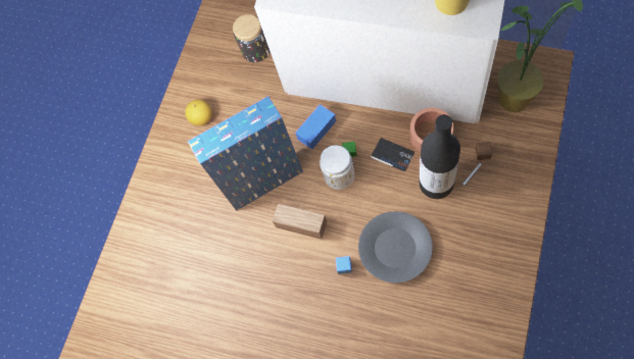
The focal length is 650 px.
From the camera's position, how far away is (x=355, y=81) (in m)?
1.41

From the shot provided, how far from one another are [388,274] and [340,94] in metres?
0.43

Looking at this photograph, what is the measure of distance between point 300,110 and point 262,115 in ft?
1.03

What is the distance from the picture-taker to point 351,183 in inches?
56.44

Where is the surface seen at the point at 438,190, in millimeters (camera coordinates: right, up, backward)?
(254, -22, -1351)

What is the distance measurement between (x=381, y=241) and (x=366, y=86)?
0.34 metres

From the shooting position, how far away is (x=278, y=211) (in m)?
1.39

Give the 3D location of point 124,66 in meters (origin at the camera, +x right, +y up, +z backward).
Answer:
(-0.739, 0.432, -2.518)

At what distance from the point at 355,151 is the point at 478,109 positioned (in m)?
0.28

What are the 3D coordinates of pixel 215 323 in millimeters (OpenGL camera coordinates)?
(-211, -302, -1366)

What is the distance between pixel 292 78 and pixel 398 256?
18.25 inches

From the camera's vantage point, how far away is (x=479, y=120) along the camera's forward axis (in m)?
1.46

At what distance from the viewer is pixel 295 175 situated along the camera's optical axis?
1.46 metres

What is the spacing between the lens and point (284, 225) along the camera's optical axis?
1388 millimetres

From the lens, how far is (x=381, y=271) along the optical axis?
134.9cm

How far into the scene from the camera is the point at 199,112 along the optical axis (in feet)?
4.91

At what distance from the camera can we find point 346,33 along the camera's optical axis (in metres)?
1.24
